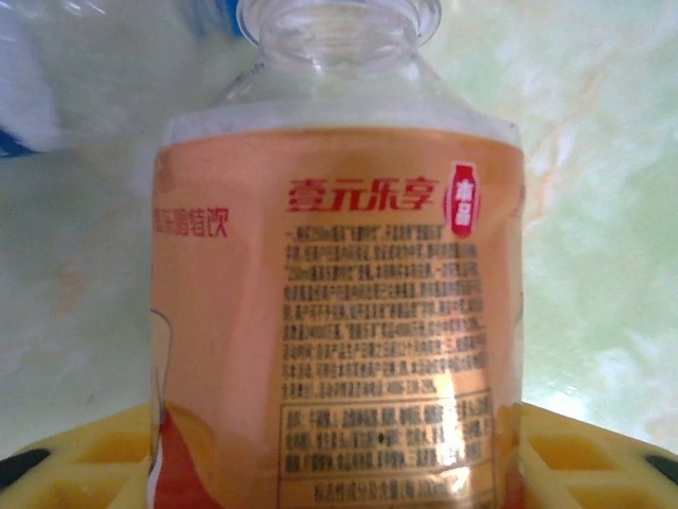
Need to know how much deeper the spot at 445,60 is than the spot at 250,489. 8.5cm
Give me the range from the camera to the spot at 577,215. 14.2cm
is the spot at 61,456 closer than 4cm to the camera no
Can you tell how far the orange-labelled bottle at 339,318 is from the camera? 5.5cm
